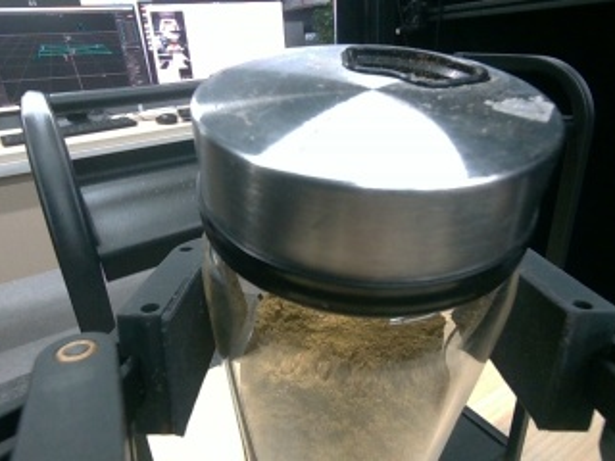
* **the surface at (527, 208) distance to camera:** 58mm
* **pixel of the spice jar:** (358, 289)
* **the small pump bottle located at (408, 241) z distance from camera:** Not in this picture
